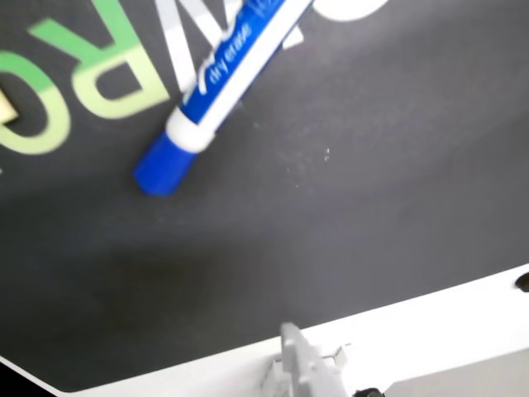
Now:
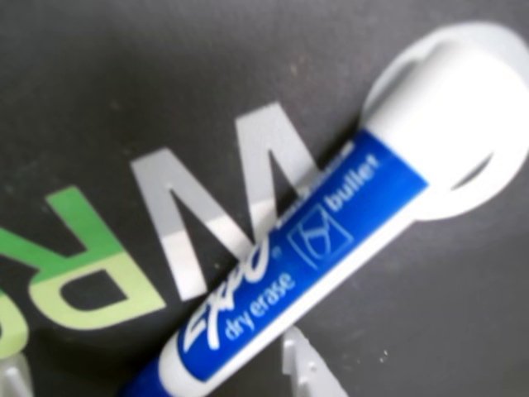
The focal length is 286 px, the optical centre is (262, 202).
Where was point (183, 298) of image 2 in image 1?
[180, 90]
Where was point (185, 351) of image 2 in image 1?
[185, 104]
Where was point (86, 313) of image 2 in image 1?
[113, 103]
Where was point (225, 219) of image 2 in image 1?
[207, 15]
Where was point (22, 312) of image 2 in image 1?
[66, 102]
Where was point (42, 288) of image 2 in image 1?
[82, 78]
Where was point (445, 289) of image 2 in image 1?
[362, 86]
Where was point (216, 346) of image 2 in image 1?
[205, 92]
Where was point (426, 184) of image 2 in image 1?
out of view
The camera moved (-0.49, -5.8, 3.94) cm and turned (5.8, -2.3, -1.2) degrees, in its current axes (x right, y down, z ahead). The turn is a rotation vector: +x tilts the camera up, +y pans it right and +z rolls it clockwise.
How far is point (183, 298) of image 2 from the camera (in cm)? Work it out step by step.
Same point in image 1: (180, 90)
Lens distortion: small
Corrected for the turn = (180, 90) rotated by (-5.8, 2.3, 1.2) degrees = (197, 122)
Shift in y = 122 − 298 = -176 px
Pixels from centre = 122 − 202 = -80 px
Depth = (focal length × move down − pixels from centre × move ahead) ÷ shift = (286 × (-5.8) − (-80) × 3.94) ÷ (-176) = (-1658.8 − (-315.2)) ÷ (-176) = -1343.6 ÷ (-176) = 7.6 cm
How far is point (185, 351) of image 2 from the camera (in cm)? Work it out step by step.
Same point in image 1: (185, 104)
Lens distortion: small
Corrected for the turn = (185, 104) rotated by (-5.8, 2.3, 1.2) degrees = (201, 135)
Shift in y = 135 − 351 = -216 px
Pixels from centre = 135 − 202 = -67 px
Depth = (focal length × move down − pixels from centre × move ahead) ÷ shift = (286 × (-5.8) − (-67) × 3.94) ÷ (-216) = (-1658.8 − (-263.98)) ÷ (-216) = -1394.82 ÷ (-216) = 6.5 cm
